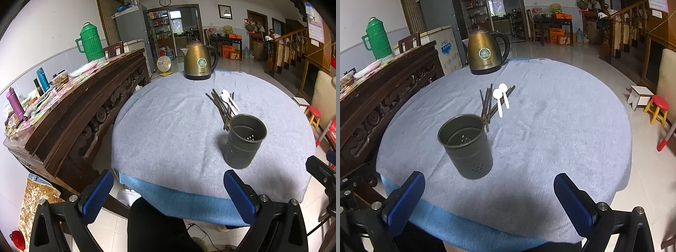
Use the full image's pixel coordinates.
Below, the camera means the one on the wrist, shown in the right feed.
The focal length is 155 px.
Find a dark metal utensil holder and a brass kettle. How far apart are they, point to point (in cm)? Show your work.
Dark metal utensil holder: at (466, 145), depth: about 22.4 cm
Brass kettle: at (485, 53), depth: about 63.5 cm
Gap in the image plane: about 35.7 cm
Depth gap = 63.5 - 22.4 = 41.1 cm
Straight-line distance = sqrt(gap in the image plane^2 + depth gap^2) = sqrt(35.7^2 + 41.1^2) = 54.4 cm
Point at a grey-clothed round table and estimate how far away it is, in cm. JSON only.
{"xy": [549, 126], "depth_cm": 35.7}
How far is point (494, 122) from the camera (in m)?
0.407
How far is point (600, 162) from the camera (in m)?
0.248
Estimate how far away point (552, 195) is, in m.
0.228
